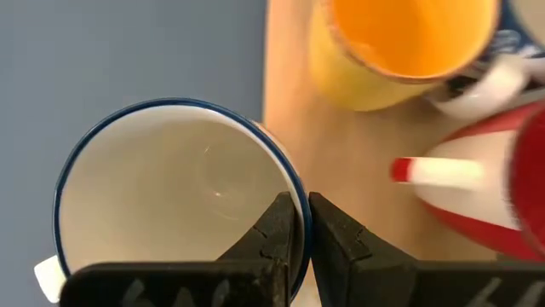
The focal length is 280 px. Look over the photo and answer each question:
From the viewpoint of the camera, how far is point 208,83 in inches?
11.21

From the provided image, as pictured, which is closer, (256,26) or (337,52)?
(337,52)

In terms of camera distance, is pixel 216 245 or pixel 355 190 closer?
pixel 216 245

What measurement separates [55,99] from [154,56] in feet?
0.350

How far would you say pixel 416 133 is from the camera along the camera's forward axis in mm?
227

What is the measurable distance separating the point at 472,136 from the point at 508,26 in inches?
2.34

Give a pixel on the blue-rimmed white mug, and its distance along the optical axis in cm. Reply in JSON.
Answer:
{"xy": [170, 196], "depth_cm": 13.9}

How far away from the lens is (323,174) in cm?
22.3

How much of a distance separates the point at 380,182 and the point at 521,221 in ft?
0.321

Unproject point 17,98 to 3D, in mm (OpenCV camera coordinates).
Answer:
(-257, -58, 273)

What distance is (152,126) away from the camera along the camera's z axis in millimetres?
110

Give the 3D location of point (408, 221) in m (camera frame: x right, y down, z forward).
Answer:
(0.108, 0.053, 0.223)

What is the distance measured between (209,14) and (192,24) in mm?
21

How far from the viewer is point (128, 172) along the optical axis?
11.9 cm

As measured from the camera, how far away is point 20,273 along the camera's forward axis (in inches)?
10.14

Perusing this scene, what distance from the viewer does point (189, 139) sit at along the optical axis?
13.0cm

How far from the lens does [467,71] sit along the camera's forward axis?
0.170 meters
